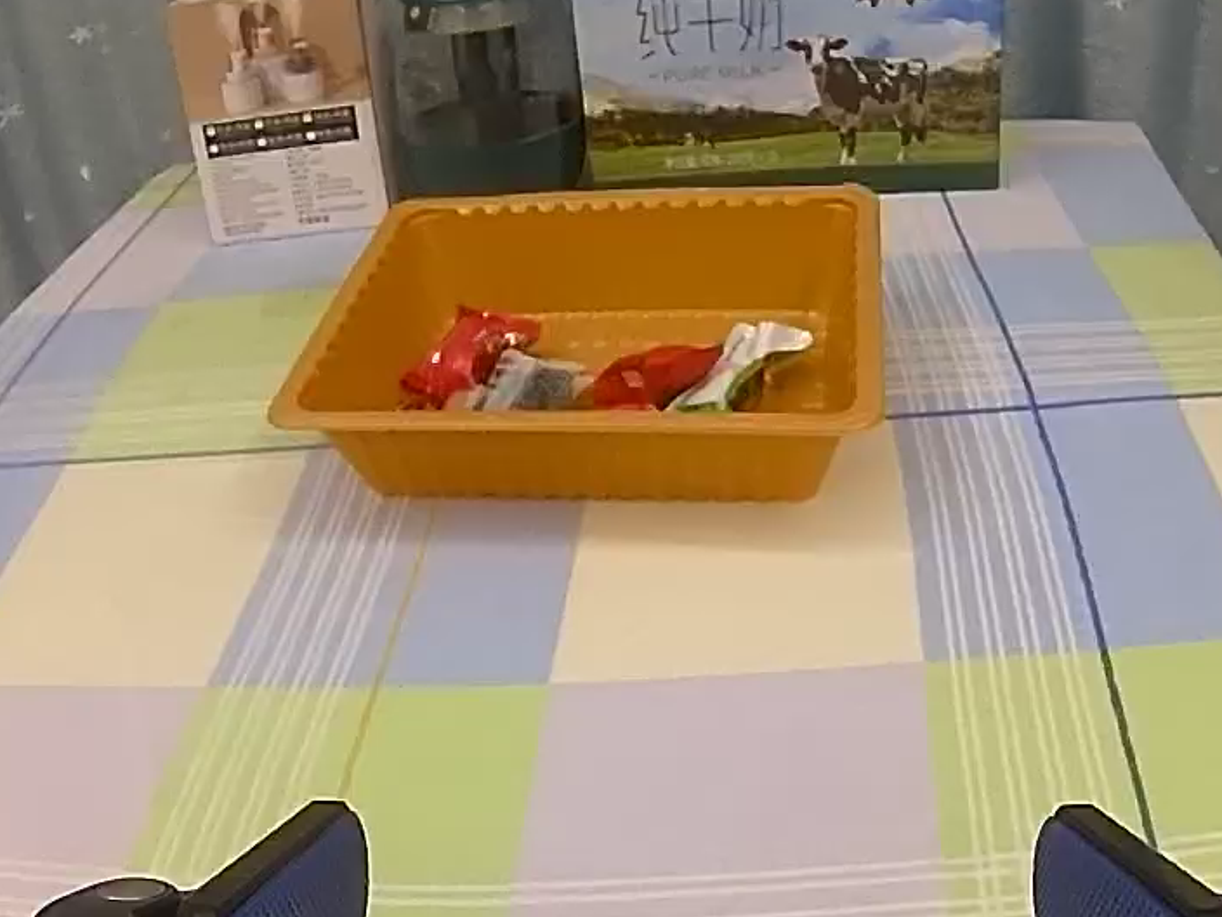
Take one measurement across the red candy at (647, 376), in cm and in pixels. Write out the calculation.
Real size ≈ 5.3 cm
Edges: (597, 376), (705, 376)
Size in the image = 705 - 597 = 108 px
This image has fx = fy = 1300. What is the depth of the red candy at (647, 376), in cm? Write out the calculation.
Depth = focal length × real size / size in the image = 1300 × 5.3 / 108 = 63.8 cm
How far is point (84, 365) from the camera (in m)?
0.745
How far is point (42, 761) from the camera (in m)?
0.483
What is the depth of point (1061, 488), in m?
0.586
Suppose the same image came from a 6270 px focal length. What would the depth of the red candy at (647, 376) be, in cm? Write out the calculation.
Depth = focal length × real size / size in the image = 6270 × 5.3 / 108 = 307.7 cm
